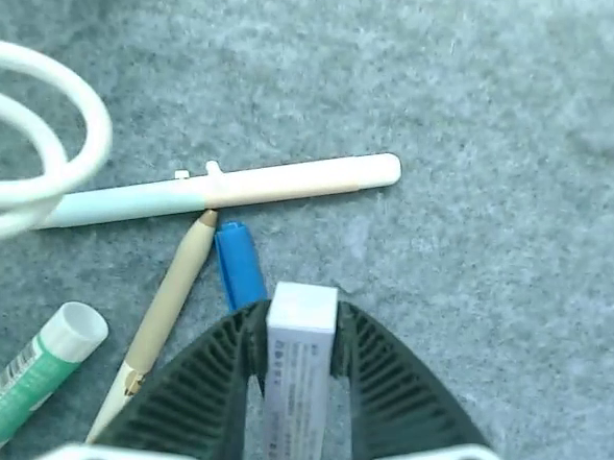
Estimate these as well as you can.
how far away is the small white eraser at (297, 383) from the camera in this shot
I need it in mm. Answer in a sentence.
The camera sees the small white eraser at (297, 383) at a depth of 121 mm.

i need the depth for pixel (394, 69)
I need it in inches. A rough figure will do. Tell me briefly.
In camera coordinates, pixel (394, 69) has a depth of 7 in.

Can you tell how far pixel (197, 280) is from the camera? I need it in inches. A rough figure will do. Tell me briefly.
The distance from the camera to pixel (197, 280) is 7 in.

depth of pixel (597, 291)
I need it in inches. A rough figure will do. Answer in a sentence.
From where the picture was taken, pixel (597, 291) is about 7 in away.

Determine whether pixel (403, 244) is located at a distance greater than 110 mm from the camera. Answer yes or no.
yes

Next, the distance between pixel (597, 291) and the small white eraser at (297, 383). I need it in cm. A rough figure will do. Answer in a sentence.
A straight line from pixel (597, 291) to the small white eraser at (297, 383) would be 12 cm long.

